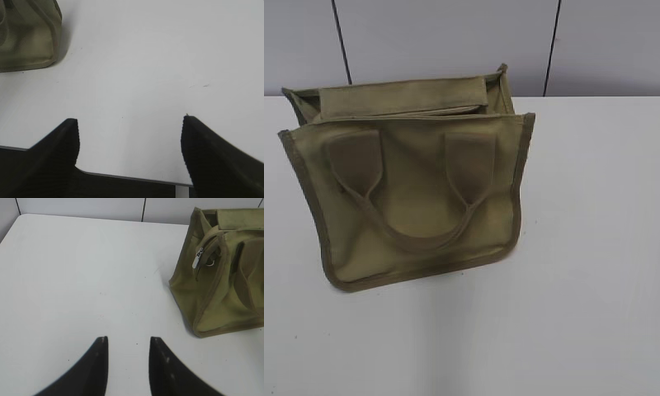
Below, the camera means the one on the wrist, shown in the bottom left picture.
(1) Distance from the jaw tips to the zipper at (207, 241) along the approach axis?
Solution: 26.5 cm
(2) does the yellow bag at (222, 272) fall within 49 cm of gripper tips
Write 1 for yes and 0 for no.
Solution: 1
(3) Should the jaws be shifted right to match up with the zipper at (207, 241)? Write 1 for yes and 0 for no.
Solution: 1
